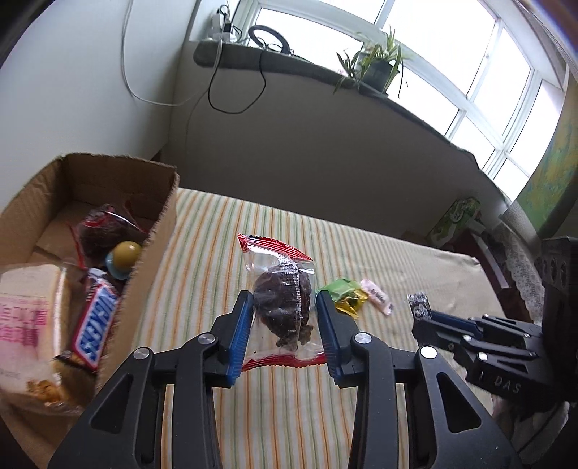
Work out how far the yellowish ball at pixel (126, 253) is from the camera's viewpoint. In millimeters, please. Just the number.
139
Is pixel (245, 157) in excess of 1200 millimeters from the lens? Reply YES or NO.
NO
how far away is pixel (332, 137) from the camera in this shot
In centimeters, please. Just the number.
57.1
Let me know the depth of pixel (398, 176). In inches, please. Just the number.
26.2
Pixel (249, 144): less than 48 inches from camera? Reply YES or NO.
YES
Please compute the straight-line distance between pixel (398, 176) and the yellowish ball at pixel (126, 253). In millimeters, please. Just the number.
764
